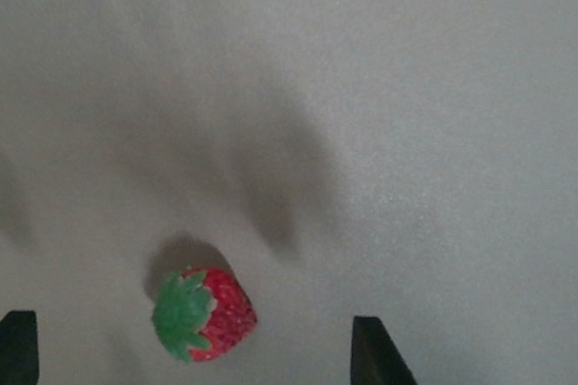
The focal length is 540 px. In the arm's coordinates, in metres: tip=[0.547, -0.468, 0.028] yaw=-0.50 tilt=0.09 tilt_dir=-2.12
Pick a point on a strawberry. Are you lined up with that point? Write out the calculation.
Strawberry: at (204, 313)
Going straight down, the gripper lands at: (197, 329)
Gap right in the picture ~ 0.002 m
Gap up in the picture ~ 0.005 m
Picture right, in the arm's axes = (cos(yaw), sin(yaw)) = (cos(-0.50), sin(-0.50)) = (0.878, -0.479)
Picture up, in the arm's axes = (-sin(yaw), cos(yaw)) = (0.479, 0.878)
Move = gap right * picture right + gap up * picture up = 0.002 * (0.878, -0.479) + 0.005 * (0.479, 0.878) = (0.004, 0.003) m
Goal = tip + move = (0.547, -0.468) + (0.004, 0.003) = (0.551, -0.465) m
Length of the move = sqrt(0.004**2 + 0.003**2) = 0.005 m
Lined up (within 0.02 m)? 0.005 < 0.02, so yes
